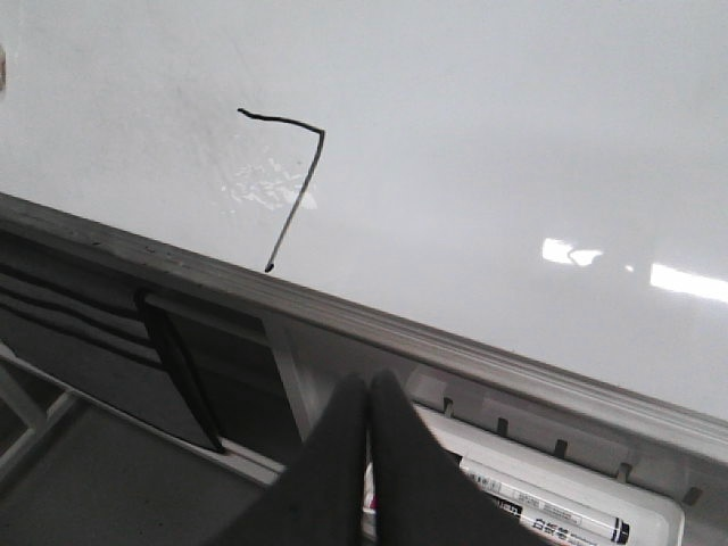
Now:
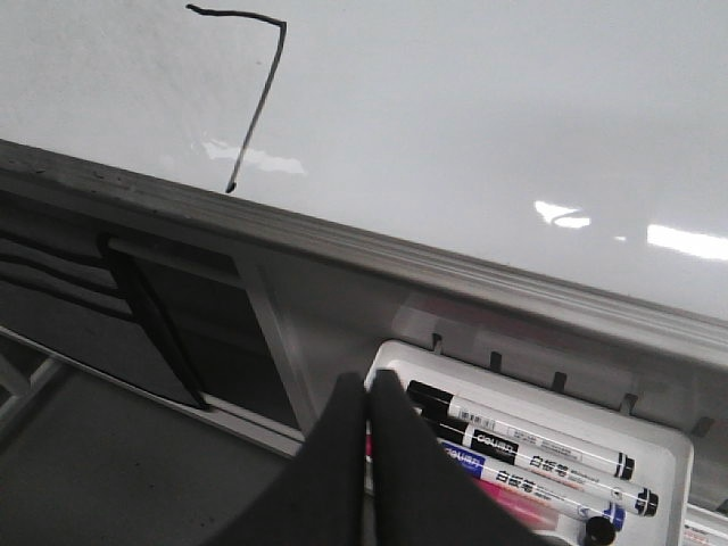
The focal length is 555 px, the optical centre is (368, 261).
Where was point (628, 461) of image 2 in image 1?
[624, 526]
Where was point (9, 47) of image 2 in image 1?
[74, 131]
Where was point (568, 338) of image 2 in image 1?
[566, 419]
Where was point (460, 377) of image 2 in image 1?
[469, 439]
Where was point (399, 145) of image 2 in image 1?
[420, 240]
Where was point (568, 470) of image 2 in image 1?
[568, 533]
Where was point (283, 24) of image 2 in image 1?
[322, 132]
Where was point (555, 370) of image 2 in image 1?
[557, 437]
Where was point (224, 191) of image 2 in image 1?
[263, 271]
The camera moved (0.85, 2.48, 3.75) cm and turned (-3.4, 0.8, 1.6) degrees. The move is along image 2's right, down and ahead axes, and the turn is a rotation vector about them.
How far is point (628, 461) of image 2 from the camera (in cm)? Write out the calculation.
In image 1: (624, 526)
Lens distortion: small
Corrected for the turn = (624, 526) rotated by (3.4, -0.8, -1.6) degrees = (615, 478)
Disparity in y = 478 - 461 = 17 px
Pixels from centre = 478 - 261 = 217 px
Depth = (focal length * move down - pixels from centre * move ahead) / disparity = (555 * 2.48 - 217 * 3.75) / 17 = (1376.4 - 813.75) / 17 = 562.65 / 17 = 33.1 cm
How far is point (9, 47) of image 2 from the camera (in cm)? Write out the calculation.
In image 1: (74, 131)
Lens distortion: small
Corrected for the turn = (74, 131) rotated by (3.4, -0.8, -1.6) degrees = (55, 103)
Disparity in y = 103 - 47 = 56 px
Pixels from centre = 103 - 261 = -158 px
Depth = (focal length * move down - pixels from centre * move ahead) / disparity = (555 * 2.48 - (-158) * 3.75) / 56 = (1376.4 - (-592.5)) / 56 = 1968.9 / 56 = 35.2 cm
